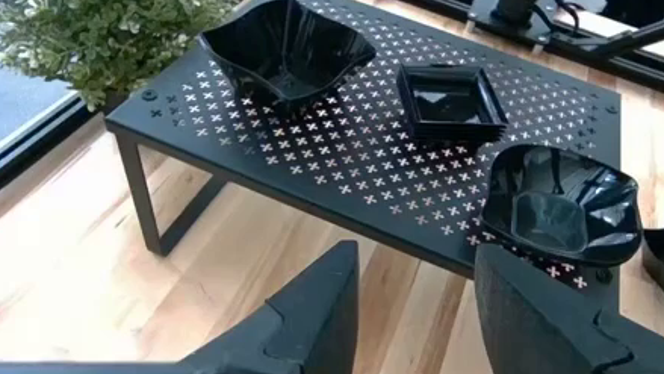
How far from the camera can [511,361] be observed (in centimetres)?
8.3

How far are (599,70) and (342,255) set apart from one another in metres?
0.744

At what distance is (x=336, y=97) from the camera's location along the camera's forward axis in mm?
348

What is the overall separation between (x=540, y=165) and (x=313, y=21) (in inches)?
7.26

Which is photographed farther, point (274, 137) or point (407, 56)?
point (407, 56)

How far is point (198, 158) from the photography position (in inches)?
11.72

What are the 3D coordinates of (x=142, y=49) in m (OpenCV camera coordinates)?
(-0.144, -0.106, 0.390)

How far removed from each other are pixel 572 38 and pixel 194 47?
58.2 cm

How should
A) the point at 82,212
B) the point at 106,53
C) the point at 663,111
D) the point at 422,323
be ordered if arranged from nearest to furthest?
1. the point at 106,53
2. the point at 422,323
3. the point at 82,212
4. the point at 663,111

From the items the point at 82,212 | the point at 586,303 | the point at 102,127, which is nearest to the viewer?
the point at 586,303

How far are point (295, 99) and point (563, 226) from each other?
172 millimetres

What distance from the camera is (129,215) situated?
44.9 centimetres

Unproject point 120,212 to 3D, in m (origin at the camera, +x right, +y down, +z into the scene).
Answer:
(-0.185, 0.023, 0.451)

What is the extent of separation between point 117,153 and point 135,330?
0.621 ft

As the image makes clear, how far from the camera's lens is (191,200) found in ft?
1.532

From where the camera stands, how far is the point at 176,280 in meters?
0.412

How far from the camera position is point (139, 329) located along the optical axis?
0.383 metres

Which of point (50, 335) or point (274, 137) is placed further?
point (50, 335)

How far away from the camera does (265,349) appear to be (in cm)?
6.1

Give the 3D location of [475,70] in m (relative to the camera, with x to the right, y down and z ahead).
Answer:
(0.104, -0.084, 0.344)

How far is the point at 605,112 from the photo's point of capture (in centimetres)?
37.2

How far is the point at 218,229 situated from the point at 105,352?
13.0 cm

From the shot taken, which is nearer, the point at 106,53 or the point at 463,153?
the point at 463,153
